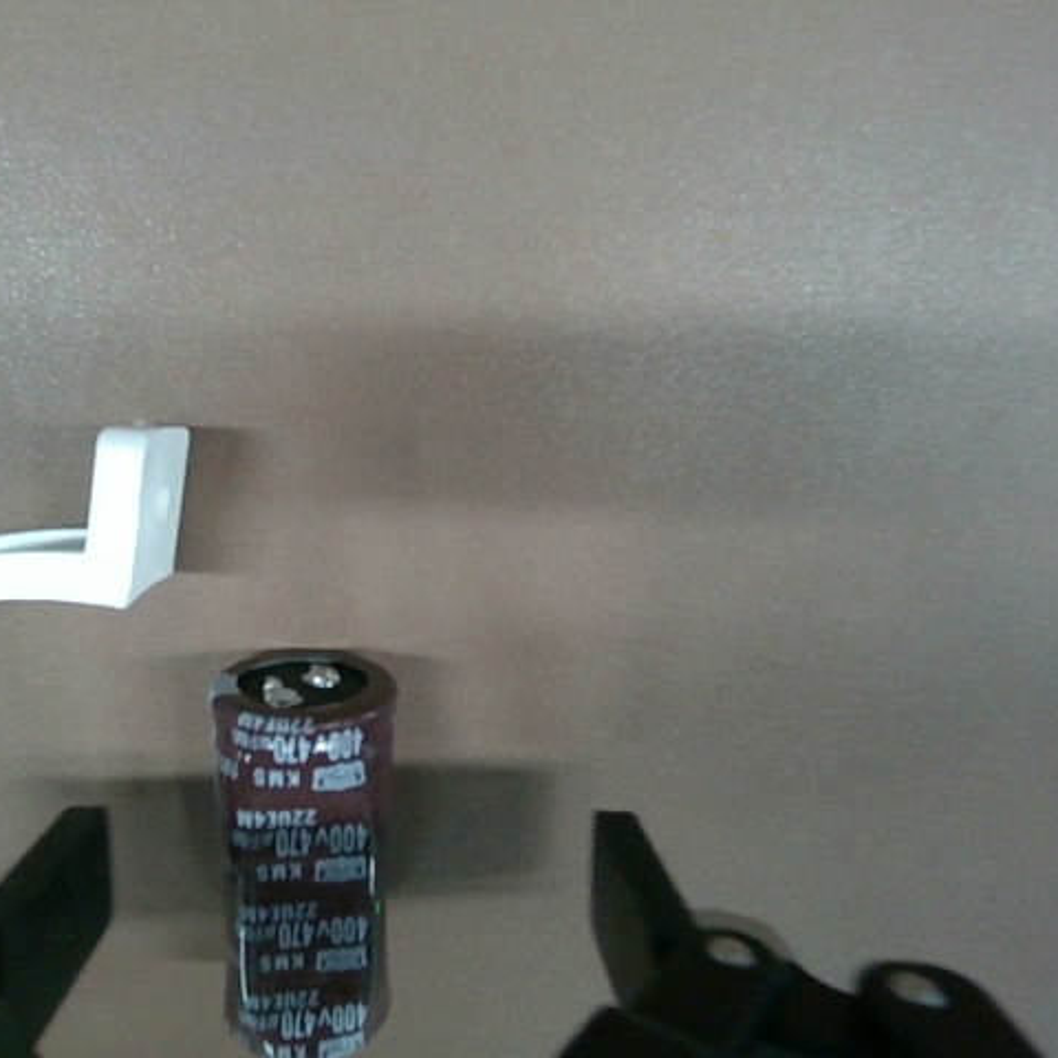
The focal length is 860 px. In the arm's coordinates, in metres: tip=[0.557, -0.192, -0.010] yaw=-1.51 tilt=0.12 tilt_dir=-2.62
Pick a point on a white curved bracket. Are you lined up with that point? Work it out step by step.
White curved bracket: at (104, 563)
Going straight down, the gripper lands at: (350, 861)
Offset right in the image ≈ -0.032 m
Offset up in the image ≈ 0.067 m
Image right, in the arm's axes = (cos(yaw), sin(yaw)) = (cos(-1.51), sin(-1.51)) = (0.061, -0.998)
Image up, in the arm's axes = (-sin(yaw), cos(yaw)) = (0.998, 0.061)
Move = offset right · image right + offset up · image up = -0.032 · (0.061, -0.998) + 0.067 · (0.998, 0.061) = (0.065, 0.036) m
Goal = tip + move = (0.557, -0.192) + (0.065, 0.036) = (0.622, -0.156) m
Distance to move = √(0.065² + 0.036²) = 0.074 m
Lined up (within 0.02 m)? 0.074 ≥ 0.02, so no
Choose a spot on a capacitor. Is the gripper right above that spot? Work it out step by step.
Capacitor: at (300, 715)
Going straight down, the gripper lands at: (350, 861)
Offset right in the image ≈ -0.006 m
Offset up in the image ≈ 0.042 m
Image right, in the arm's axes = (cos(yaw), sin(yaw)) = (cos(-1.51), sin(-1.51)) = (0.061, -0.998)
Image up, in the arm's axes = (-sin(yaw), cos(yaw)) = (0.998, 0.061)
Move = offset right · image right + offset up · image up = -0.006 · (0.061, -0.998) + 0.042 · (0.998, 0.061) = (0.042, 0.009) m
Goal = tip + move = (0.557, -0.192) + (0.042, 0.009) = (0.599, -0.183) m
Distance to move = √(0.042² + 0.009²) = 0.043 m
Lined up (within 0.02 m)? 0.043 ≥ 0.02, so no
